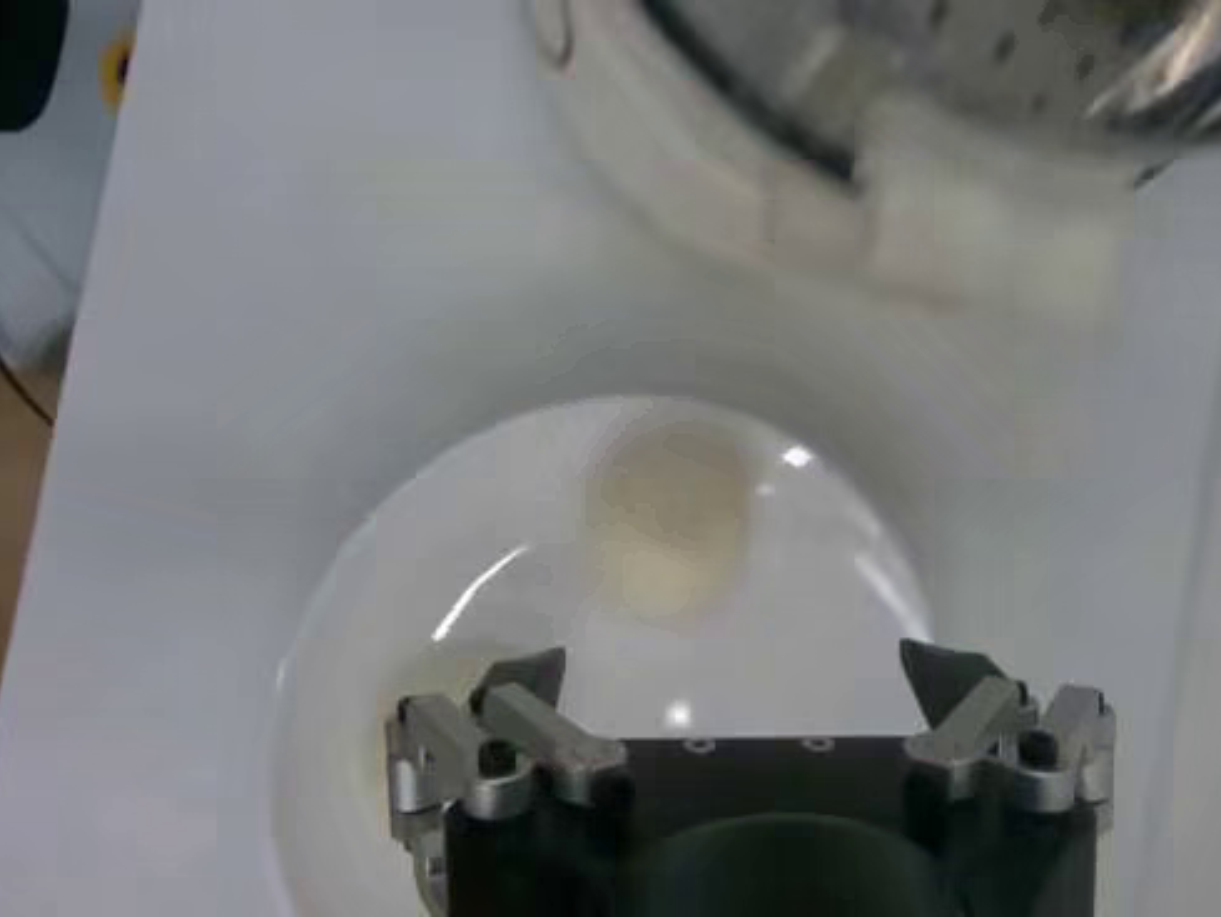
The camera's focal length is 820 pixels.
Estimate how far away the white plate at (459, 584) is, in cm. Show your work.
Real span ≈ 28.0 cm
Edges: (274, 735), (876, 515)
Span in the image = √((876 − 274)² + (735 − 515)²) = 641 px
Distance from the camera = focal length × real span / span in the image = 820 × 28.0 / 641 = 35.8 cm
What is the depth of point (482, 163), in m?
0.37
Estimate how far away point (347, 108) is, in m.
0.35
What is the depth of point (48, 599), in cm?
32.4
